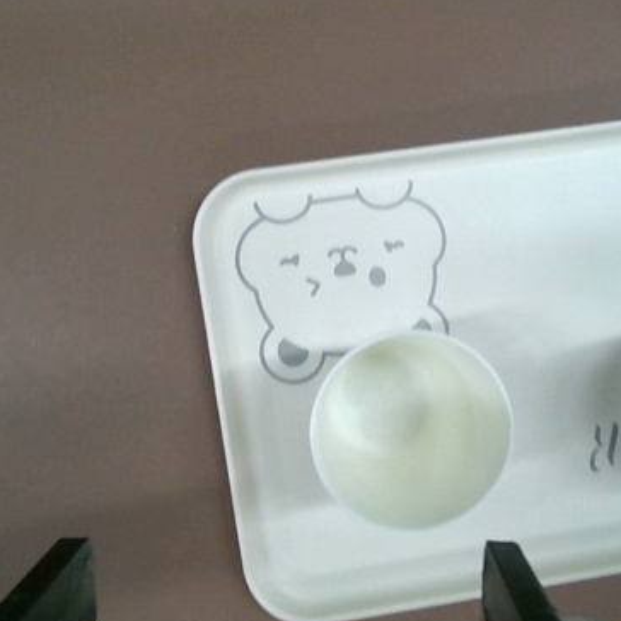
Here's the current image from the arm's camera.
- How much up or down, in end-effector terms, separates the jaws' aim from the tray at (565, 249) (centimetres)?
= 8.6 up
- Estimate the left/right move needed to align the gripper with the tray at (565, 249). Answer in centimetres.
= 12.8 to the right
- What is the projected distance from the fingertips to the tray at (565, 249) along the approach direction (centimetres)? Just the number.
= 17.5
